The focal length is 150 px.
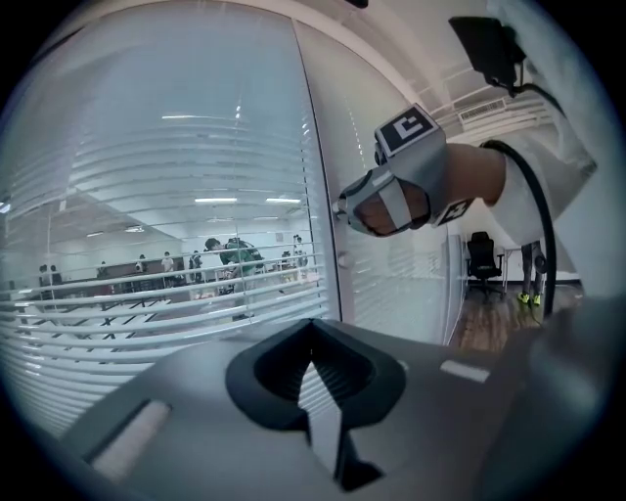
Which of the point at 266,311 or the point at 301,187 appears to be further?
the point at 301,187

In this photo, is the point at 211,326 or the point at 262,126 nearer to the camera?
the point at 211,326

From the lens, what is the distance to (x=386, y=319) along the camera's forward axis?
348 mm

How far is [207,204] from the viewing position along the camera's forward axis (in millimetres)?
163

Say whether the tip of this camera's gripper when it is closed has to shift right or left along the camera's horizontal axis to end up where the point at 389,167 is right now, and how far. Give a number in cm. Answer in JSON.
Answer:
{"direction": "right", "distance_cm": 5.8}

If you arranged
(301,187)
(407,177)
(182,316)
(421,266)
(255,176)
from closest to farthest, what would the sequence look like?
(407,177), (182,316), (255,176), (301,187), (421,266)

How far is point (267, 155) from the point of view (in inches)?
8.16

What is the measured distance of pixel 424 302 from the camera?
0.503 meters

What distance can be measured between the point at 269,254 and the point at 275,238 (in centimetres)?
2.6

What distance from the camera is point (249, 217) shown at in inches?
7.56

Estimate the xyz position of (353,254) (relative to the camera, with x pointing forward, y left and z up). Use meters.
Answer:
(0.286, -0.083, -0.011)

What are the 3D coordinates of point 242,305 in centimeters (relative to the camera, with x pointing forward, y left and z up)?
(18.0, 9.3, -7.5)

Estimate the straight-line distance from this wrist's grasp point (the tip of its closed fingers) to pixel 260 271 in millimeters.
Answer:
118

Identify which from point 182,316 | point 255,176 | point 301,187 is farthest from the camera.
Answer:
point 301,187

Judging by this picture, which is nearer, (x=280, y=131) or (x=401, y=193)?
(x=401, y=193)

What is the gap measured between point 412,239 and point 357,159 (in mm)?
321

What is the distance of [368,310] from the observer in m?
0.306

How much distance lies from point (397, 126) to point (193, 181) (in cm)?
23.8

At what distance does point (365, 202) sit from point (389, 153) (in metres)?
0.048

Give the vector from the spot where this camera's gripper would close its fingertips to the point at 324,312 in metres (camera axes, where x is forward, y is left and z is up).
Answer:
(0.134, -0.014, -0.056)

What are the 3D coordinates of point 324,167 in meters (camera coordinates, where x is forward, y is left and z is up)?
(0.262, -0.024, 0.157)

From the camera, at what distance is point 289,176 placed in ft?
0.737

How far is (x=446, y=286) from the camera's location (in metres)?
0.752

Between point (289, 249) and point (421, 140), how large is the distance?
20.0cm

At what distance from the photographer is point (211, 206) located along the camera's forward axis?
0.166m

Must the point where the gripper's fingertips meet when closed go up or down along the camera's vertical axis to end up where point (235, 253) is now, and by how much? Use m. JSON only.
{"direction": "up", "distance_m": 0.048}

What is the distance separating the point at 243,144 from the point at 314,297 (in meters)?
0.270
